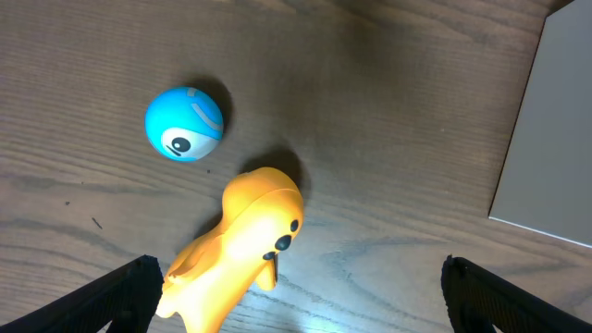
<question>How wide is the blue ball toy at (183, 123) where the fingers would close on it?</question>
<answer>6 centimetres</answer>
